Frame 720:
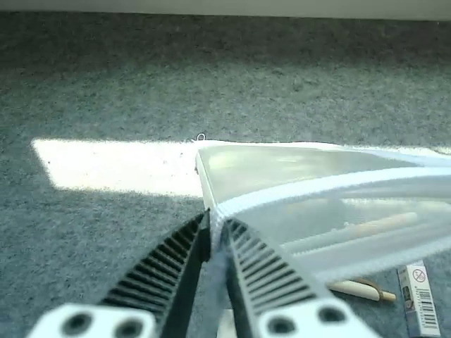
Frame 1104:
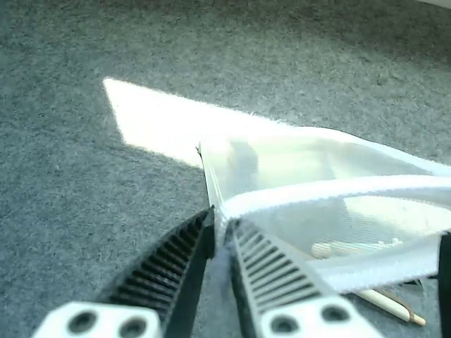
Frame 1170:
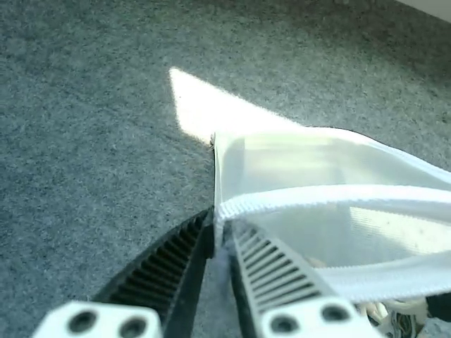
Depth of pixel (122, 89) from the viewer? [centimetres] around 32.1 centimetres
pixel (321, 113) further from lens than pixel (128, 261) yes
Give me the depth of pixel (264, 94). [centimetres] around 33.1 centimetres
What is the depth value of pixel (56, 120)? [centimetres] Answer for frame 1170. around 30.4 centimetres
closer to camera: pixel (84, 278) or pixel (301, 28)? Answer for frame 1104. pixel (84, 278)
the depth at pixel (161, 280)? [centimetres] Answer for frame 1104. around 9.1 centimetres
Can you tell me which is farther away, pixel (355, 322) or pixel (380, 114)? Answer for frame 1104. pixel (380, 114)
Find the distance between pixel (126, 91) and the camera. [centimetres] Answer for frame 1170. around 32.1 centimetres
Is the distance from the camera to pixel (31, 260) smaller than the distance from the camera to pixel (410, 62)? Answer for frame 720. yes
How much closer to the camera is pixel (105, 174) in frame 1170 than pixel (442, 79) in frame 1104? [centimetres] 6.9 centimetres
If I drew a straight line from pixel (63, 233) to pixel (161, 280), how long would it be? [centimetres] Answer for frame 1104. around 21.6 centimetres
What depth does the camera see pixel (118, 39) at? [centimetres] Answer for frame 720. around 41.4 centimetres
